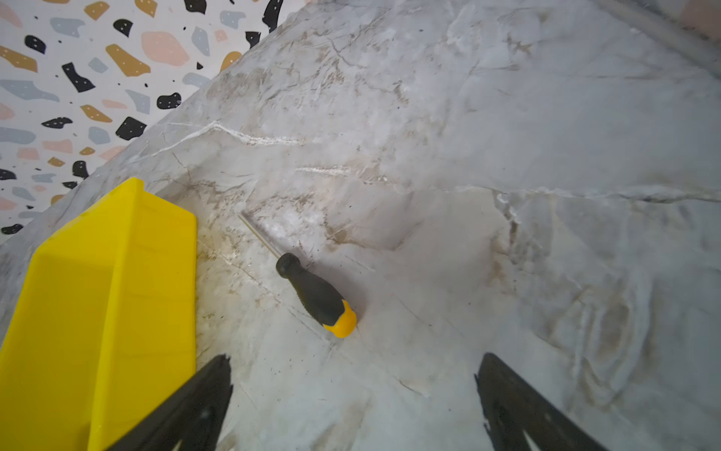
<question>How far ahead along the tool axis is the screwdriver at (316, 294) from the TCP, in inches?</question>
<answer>3.4 in</answer>
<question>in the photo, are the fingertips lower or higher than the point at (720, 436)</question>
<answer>Higher</answer>
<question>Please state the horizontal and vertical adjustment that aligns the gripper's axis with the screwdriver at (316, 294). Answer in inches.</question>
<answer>Left by 1.1 in and down by 1.7 in</answer>
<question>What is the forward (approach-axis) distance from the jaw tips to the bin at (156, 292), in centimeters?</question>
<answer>12.1 cm</answer>
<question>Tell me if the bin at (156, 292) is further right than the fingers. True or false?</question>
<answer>False</answer>
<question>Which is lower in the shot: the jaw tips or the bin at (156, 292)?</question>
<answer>The jaw tips</answer>
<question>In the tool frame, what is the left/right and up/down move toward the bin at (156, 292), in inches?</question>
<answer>Left by 7.1 in and down by 2.8 in</answer>
